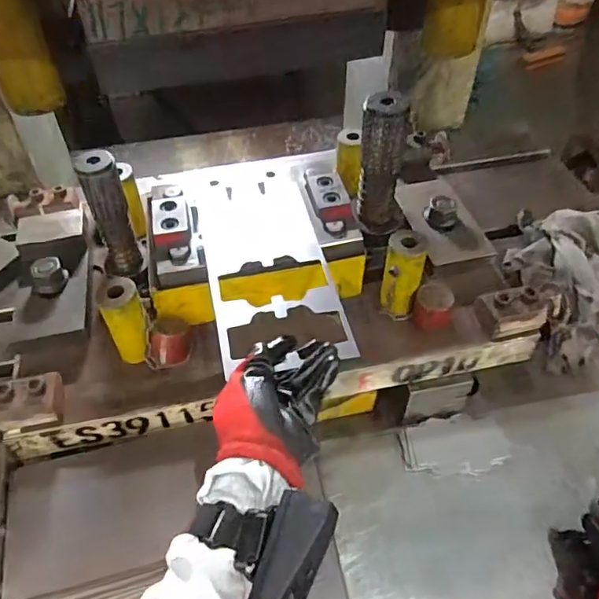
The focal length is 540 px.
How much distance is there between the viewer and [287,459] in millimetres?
377

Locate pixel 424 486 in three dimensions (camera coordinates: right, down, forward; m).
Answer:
(0.139, 0.210, 0.619)

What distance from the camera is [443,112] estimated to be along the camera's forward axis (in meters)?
1.076

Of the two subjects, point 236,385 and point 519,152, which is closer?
point 236,385

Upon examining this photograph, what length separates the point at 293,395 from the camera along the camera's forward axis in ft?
1.489

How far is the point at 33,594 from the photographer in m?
0.481

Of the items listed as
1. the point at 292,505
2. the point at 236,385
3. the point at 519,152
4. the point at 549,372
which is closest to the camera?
the point at 292,505

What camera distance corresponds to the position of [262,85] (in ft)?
7.103

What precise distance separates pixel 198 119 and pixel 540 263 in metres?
1.664

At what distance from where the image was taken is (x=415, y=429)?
0.664 m

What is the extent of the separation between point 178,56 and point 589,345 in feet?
6.062

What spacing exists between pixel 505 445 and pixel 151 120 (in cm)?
190.9

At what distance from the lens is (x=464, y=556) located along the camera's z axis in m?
0.579

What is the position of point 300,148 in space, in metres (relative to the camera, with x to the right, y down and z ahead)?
(0.002, -0.399, 1.407)

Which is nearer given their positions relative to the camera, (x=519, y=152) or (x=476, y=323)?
(x=476, y=323)

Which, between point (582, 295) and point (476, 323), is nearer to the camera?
point (476, 323)

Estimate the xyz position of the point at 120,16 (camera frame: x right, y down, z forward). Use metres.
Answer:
(-0.123, -0.194, 0.357)

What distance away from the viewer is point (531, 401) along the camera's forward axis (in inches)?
28.09

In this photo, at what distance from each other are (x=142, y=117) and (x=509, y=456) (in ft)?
6.333

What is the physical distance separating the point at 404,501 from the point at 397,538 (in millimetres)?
39

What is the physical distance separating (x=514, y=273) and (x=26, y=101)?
0.694 meters

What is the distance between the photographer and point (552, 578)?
57.1 cm

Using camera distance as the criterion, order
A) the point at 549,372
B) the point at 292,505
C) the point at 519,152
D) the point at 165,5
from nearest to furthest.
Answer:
1. the point at 292,505
2. the point at 165,5
3. the point at 549,372
4. the point at 519,152
